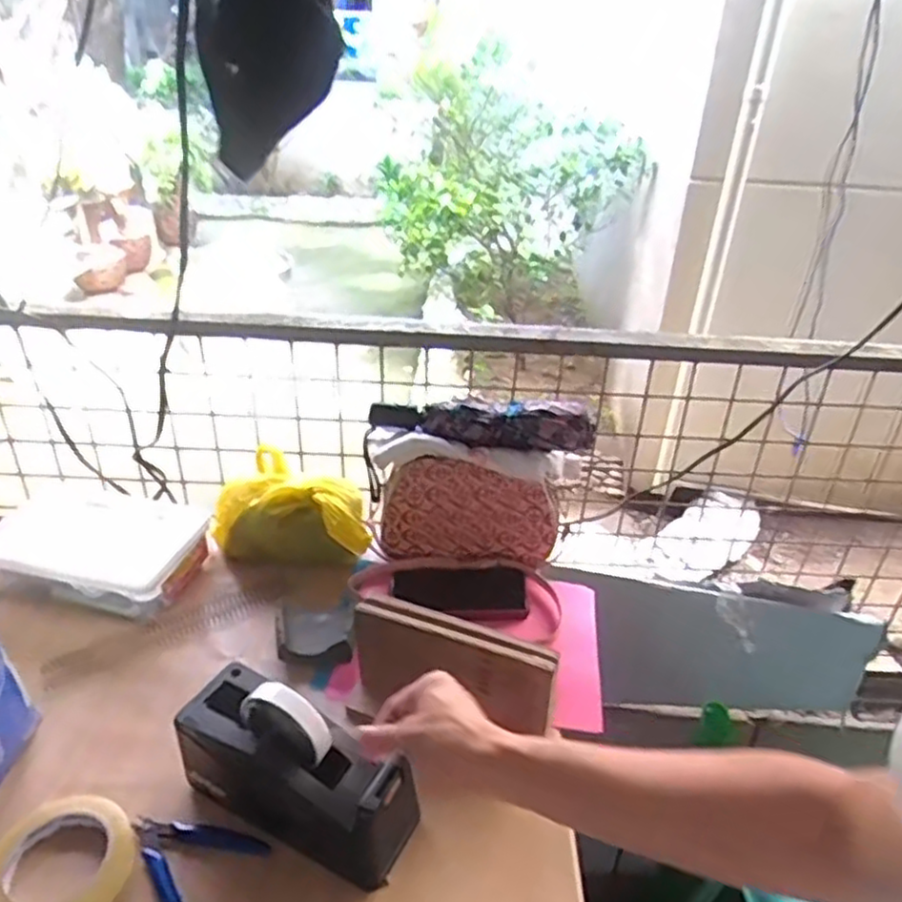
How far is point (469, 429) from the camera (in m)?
0.824
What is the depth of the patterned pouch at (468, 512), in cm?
90.5
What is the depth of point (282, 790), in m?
0.559
